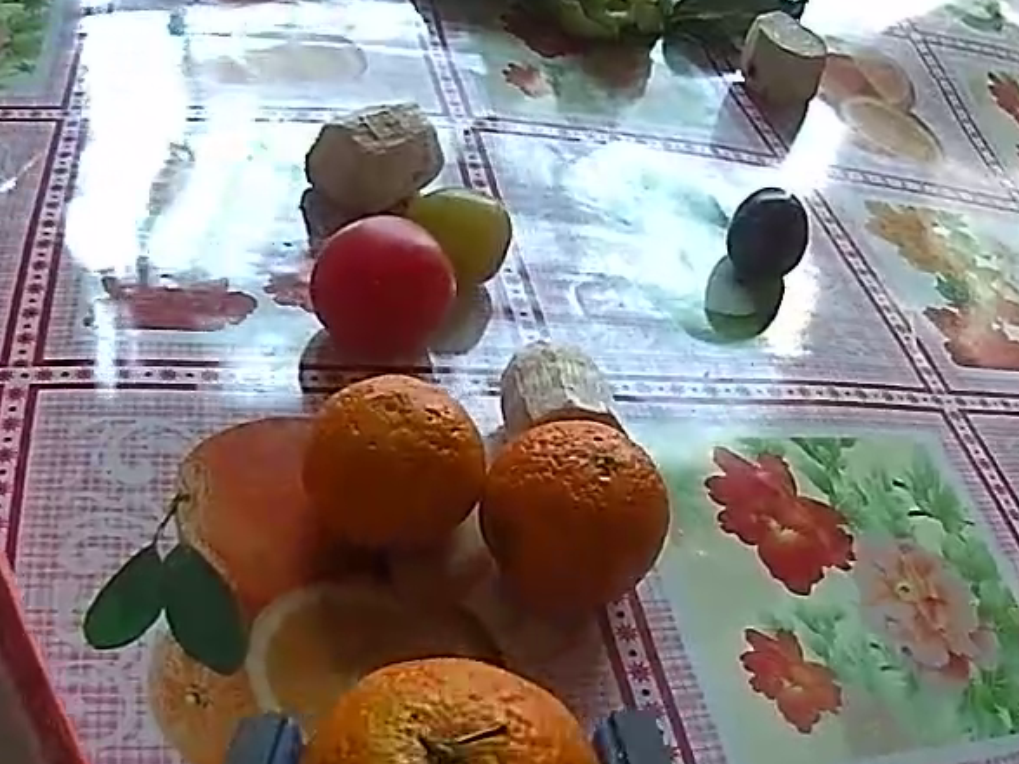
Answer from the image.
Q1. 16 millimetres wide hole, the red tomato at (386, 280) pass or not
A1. No

